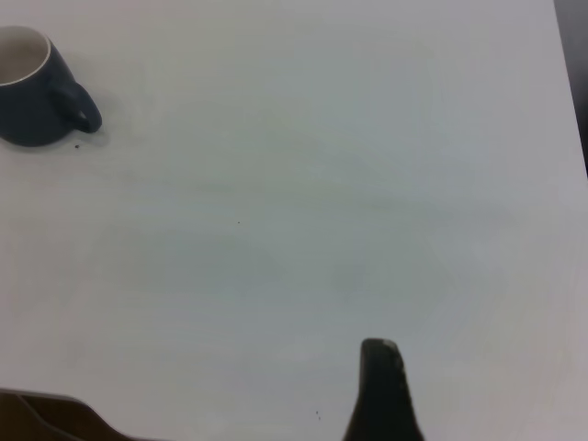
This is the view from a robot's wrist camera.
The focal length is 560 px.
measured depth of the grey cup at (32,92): 509 mm
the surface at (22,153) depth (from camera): 565 mm
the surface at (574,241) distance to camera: 522 mm
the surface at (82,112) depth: 539 mm
